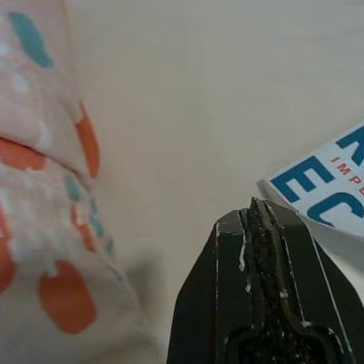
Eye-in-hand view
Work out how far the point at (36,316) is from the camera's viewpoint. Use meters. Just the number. 0.134
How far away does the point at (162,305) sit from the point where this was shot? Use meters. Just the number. 0.217
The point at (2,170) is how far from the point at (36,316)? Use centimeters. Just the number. 5.7
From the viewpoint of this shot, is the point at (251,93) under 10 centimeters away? No
